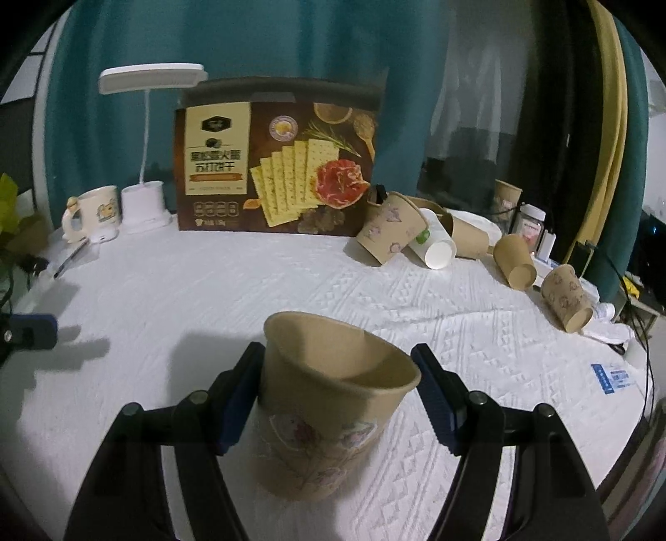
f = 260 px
### Which has more distance from the camera: the surface at x=518, y=375 or the surface at x=148, y=366?
The surface at x=518, y=375

### What's the depth to the surface at x=396, y=105?
0.39 m

### Is the surface at x=403, y=263 nearer the camera than the surface at x=283, y=452 is?
No

### Can you tell how far the surface at x=542, y=315 is from the camera?
0.29 m

